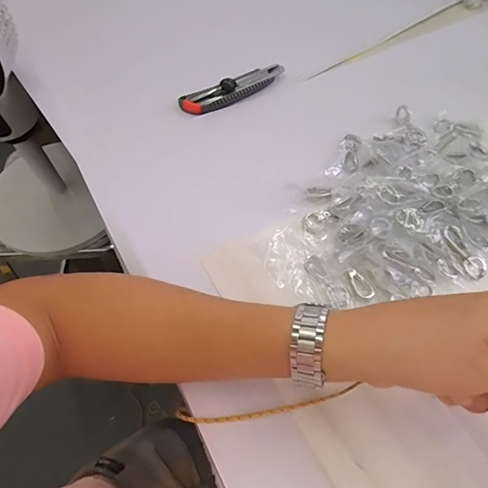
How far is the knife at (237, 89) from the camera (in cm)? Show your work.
Edge pixels: (181, 110), (283, 67)
True size parallel to the image plane ≈ 14.6 cm
Size in pixels = sqrt((283 - 181)^2 + (110 - 67)^2) = 111 px
Focal length ≈ 410 px
Distance = focal length * true size / size in pixels = 410 * 14.6 / 111 = 53.9 cm
